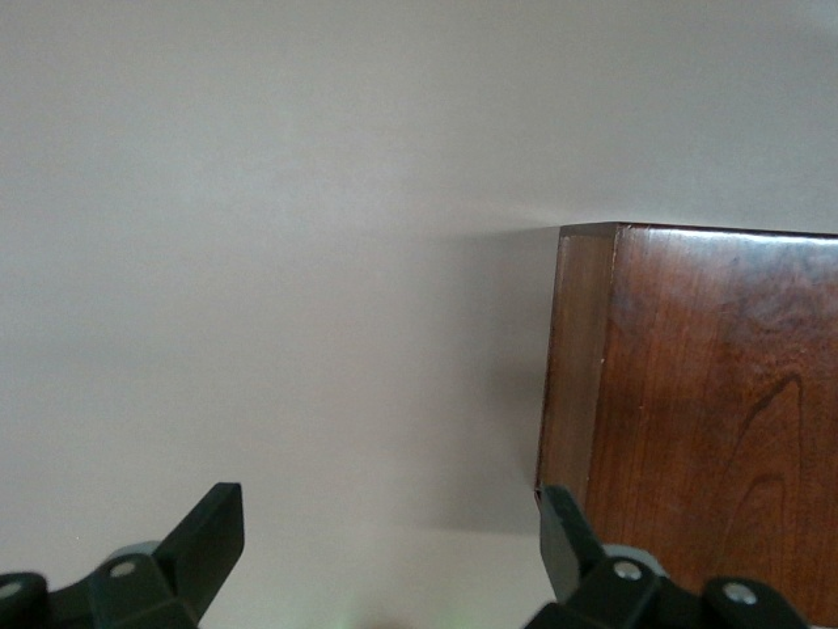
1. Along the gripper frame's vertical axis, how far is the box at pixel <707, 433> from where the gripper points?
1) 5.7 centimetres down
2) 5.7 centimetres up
1) 5.7 centimetres down
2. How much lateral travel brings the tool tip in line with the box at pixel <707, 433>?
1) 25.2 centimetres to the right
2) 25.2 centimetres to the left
1) 25.2 centimetres to the right
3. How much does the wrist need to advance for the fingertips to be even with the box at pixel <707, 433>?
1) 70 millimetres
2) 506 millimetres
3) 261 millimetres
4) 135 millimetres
3) 261 millimetres
